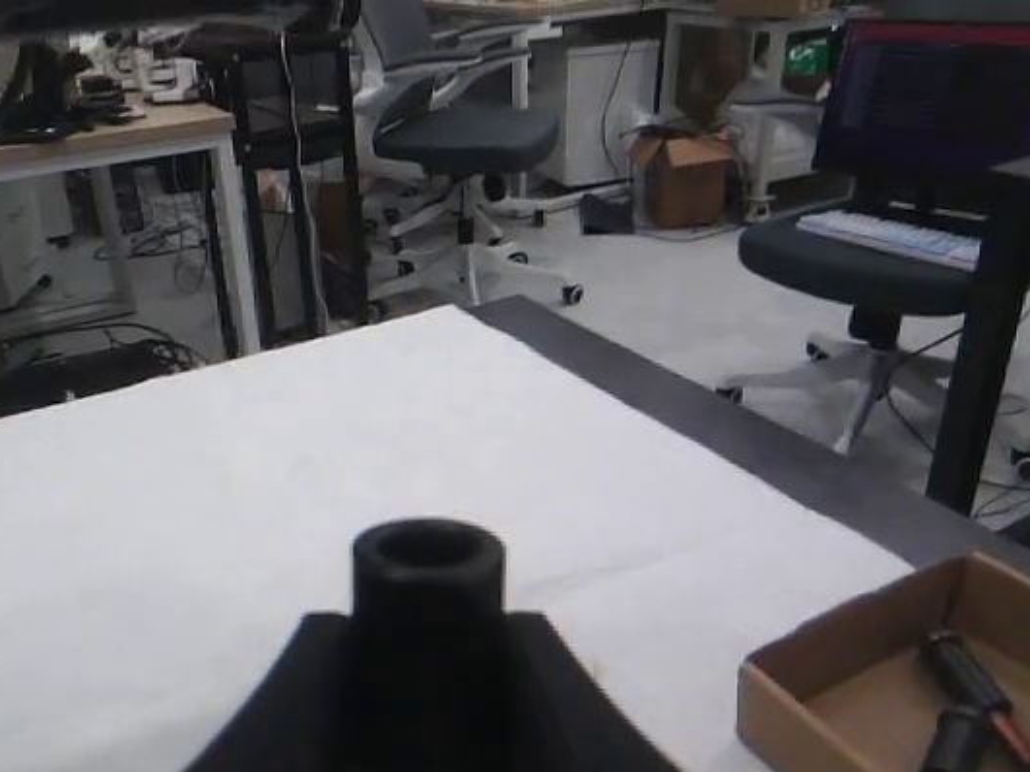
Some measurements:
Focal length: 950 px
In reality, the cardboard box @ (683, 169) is 0.28 m wide.
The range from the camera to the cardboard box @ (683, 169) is 3.34 m.
